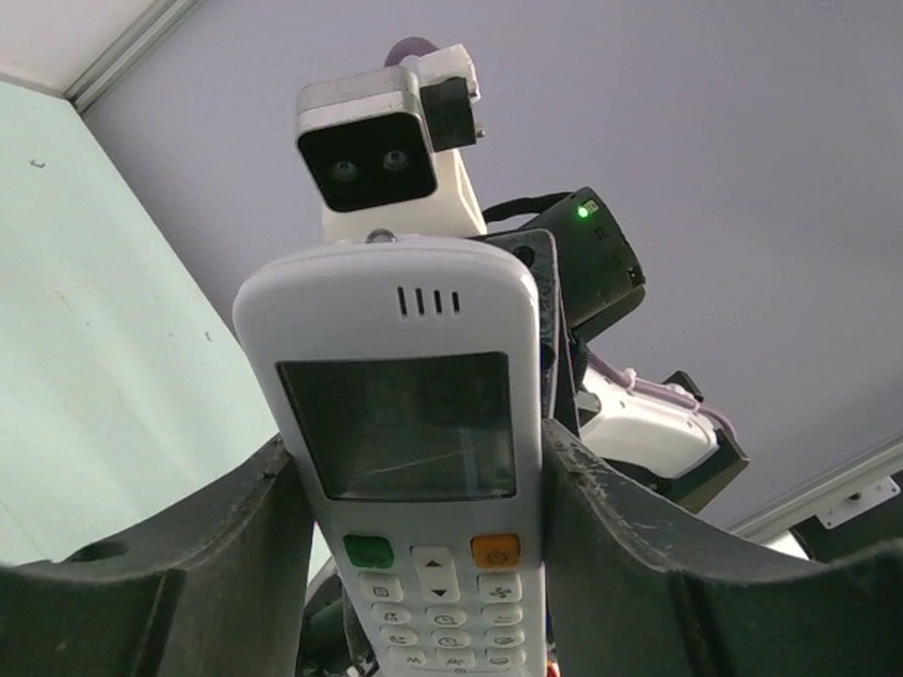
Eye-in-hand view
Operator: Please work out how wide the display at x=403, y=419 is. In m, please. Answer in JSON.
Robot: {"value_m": 0.04}
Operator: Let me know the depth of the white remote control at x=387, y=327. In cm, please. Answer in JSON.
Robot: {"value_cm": 10}
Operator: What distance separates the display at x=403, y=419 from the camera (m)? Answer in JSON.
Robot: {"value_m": 0.11}
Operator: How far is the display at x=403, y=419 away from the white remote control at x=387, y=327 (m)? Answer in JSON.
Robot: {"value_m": 0.02}
